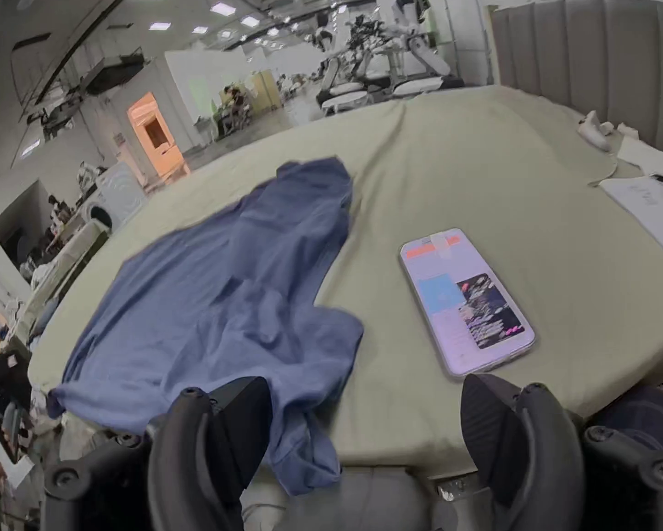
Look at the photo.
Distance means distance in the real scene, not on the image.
The straight-line distance between the spot at pixel [381, 429] and the spot at pixel [406, 353] is 61 millimetres.
The straight-line distance between the spot at pixel [437, 426] and the spot at pixel [211, 337] is 221 millimetres.
The straight-line distance between the spot at pixel [403, 376] and the spot at pixel [571, 324] is 141 millimetres.
